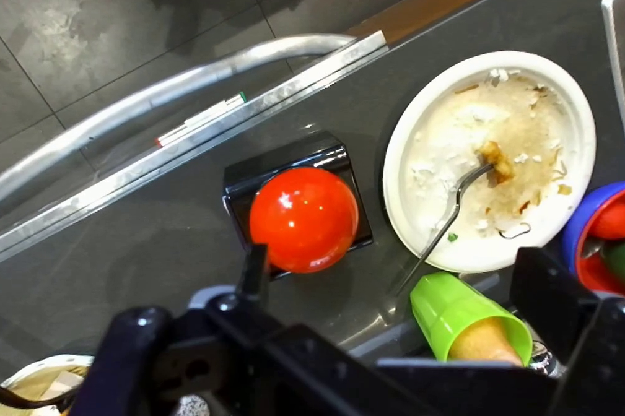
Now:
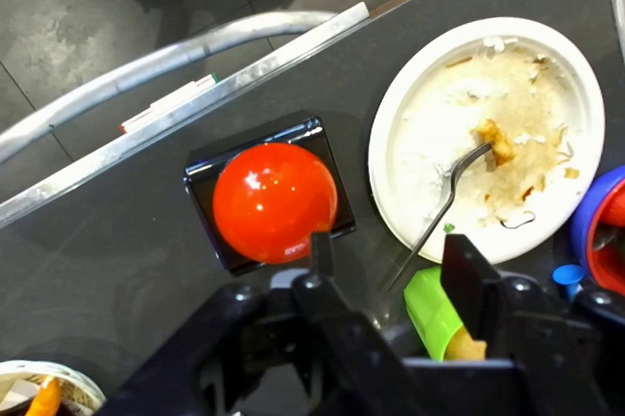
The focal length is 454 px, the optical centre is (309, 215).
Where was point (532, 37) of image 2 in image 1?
[533, 68]
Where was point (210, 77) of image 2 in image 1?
[239, 97]
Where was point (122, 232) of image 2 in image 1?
[159, 238]
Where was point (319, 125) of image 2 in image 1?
[343, 151]
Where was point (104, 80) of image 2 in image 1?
[139, 96]
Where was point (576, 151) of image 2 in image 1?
[569, 170]
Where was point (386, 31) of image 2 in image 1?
[402, 61]
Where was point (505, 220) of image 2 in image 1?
[503, 231]
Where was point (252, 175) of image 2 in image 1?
[285, 196]
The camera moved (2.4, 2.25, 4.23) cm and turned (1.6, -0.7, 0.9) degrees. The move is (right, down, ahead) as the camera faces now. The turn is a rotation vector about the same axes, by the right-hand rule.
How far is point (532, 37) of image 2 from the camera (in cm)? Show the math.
Same point in image 1: (533, 68)
Lens distortion: small
Corrected for the turn = (533, 68) rotated by (-1.6, 0.7, -0.9) degrees = (536, 78)
Shift in y = 78 - 37 = 41 px
Pixels from centre = 78 - 215 = -137 px
Depth = (focal length * move down - pixels from centre * move ahead) / shift = (454 * 2.25 - (-137) * 4.23) / 41 = (1021.5 - (-579.51)) / 41 = 1601.01 / 41 = 39.0 cm
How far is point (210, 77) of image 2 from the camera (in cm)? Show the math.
Same point in image 1: (239, 97)
Lens distortion: small
Corrected for the turn = (239, 97) rotated by (-1.6, 0.7, -0.9) degrees = (243, 112)
Shift in y = 112 - 77 = 35 px
Pixels from centre = 112 - 215 = -103 px
Depth = (focal length * move down - pixels from centre * move ahead) / shift = (454 * 2.25 - (-103) * 4.23) / 35 = (1021.5 - (-435.69)) / 35 = 1457.19 / 35 = 41.6 cm
